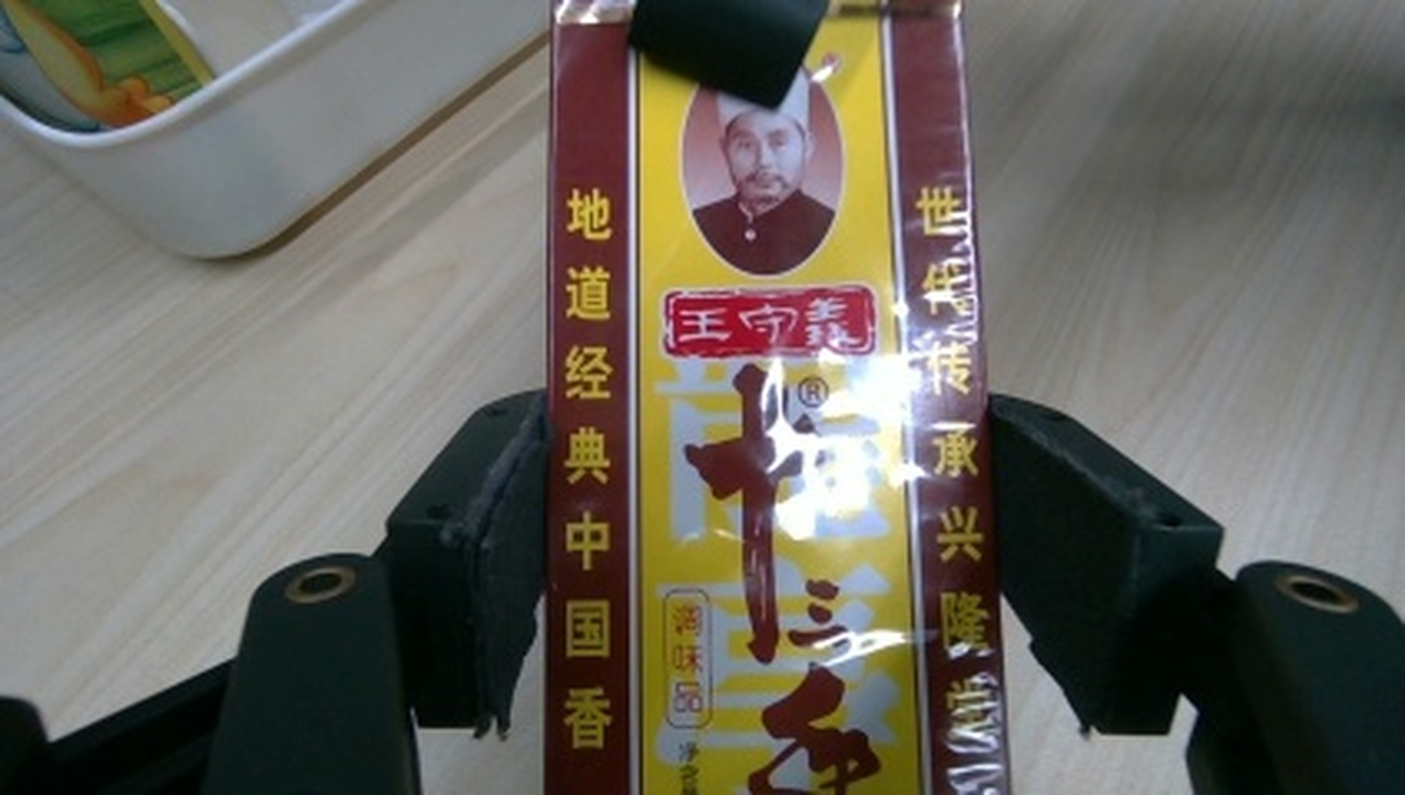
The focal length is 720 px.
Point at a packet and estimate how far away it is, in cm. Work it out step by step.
Position in the image: (773, 594)
Edges: (551, 397), (982, 397)
Apparent size = 982 - 551 = 431 px
Physical size ≈ 5.3 cm
Distance = focal length * physical size / apparent size = 720 * 5.3 / 431 = 8.9 cm
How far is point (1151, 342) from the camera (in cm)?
18.6
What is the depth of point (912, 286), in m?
0.09
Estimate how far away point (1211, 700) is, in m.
0.07
